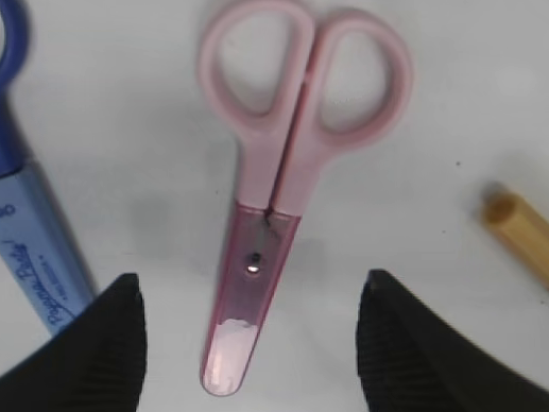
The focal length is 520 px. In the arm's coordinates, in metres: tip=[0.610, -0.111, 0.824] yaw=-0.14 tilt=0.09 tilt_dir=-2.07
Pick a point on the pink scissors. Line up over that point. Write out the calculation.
Pink scissors: pixel (278, 155)
Spot straight below the gripper: (250, 228)
Error right in the image ≈ 0.007 m
Error up in the image ≈ 0.021 m
Image right, in the arm's axes = (cos(yaw), sin(yaw)) = (cos(-0.14), sin(-0.14)) = (0.990, -0.140)
Image up, in the arm's axes = (-sin(yaw), cos(yaw)) = (0.140, 0.990)
Move = error right × image right + error up × image up = 0.007 × (0.990, -0.140) + 0.021 × (0.140, 0.990) = (0.010, 0.020) m
Goal = tip + move = (0.610, -0.111) + (0.010, 0.020) = (0.620, -0.091) m
Length of the move = √(0.010² + 0.020²) = 0.022 m
Lined up to begin with (within 0.02 m)? 0.022 ≥ 0.02, so no
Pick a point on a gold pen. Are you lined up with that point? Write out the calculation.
Gold pen: pixel (538, 251)
Spot straight below the gripper: (250, 228)
Error right in the image ≈ 0.077 m
Error up in the image ≈ -0.003 m
Image right, in the arm's axes = (cos(yaw), sin(yaw)) = (cos(-0.14), sin(-0.14)) = (0.990, -0.140)
Image up, in the arm's axes = (-sin(yaw), cos(yaw)) = (0.140, 0.990)
Move = error right × image right + error up × image up = 0.077 × (0.990, -0.140) + (-0.003) × (0.140, 0.990) = (0.076, -0.014) m
Goal = tip + move = (0.610, -0.111) + (0.076, -0.014) = (0.686, -0.125) m
Length of the move = √(0.076² + (-0.014)²) = 0.077 m
Lined up (within 0.02 m)? 0.077 ≥ 0.02, so no
